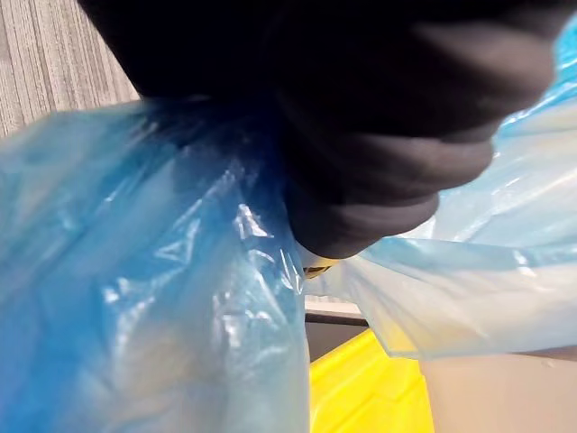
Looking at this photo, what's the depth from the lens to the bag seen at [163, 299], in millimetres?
99 millimetres

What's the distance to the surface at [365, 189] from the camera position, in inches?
2.8 inches

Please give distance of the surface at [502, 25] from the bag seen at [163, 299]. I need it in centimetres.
11.4 centimetres

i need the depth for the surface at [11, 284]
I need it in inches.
3.9 inches

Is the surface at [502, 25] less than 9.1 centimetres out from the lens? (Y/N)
Y

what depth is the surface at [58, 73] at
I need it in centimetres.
50.7 centimetres

